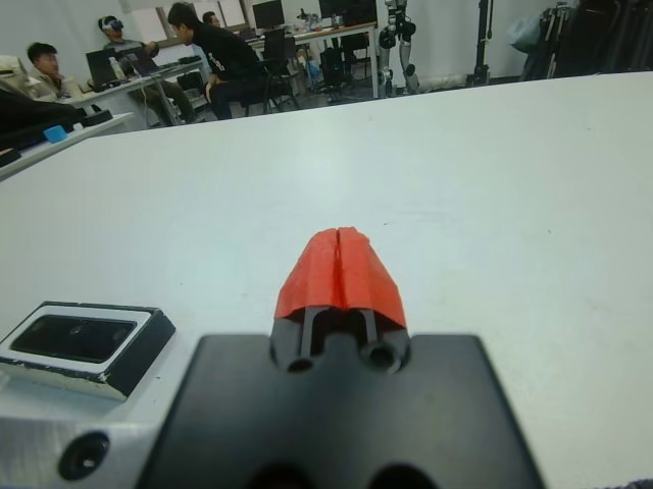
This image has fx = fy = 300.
How far away does the box at pixel (87, 341) sit from the point where this was shot?
18 centimeters
Report the depth value at the spot at pixel (304, 205).
32 centimeters
The box at pixel (87, 341) and the spot at pixel (243, 268): distance?
11 centimeters
The spot at pixel (593, 359) vs the spot at pixel (57, 286), which is nearer the lens?
the spot at pixel (593, 359)
the spot at pixel (90, 392) vs the spot at pixel (243, 268), which is further away
the spot at pixel (243, 268)
I need to know: is the spot at pixel (358, 182) over 14 centimeters from the camera?
yes
quick q: the spot at pixel (152, 394) under 30 centimeters from the cam?
yes
Length of the straight line joining the spot at pixel (304, 205) and the spot at pixel (358, 182)?
7 centimeters
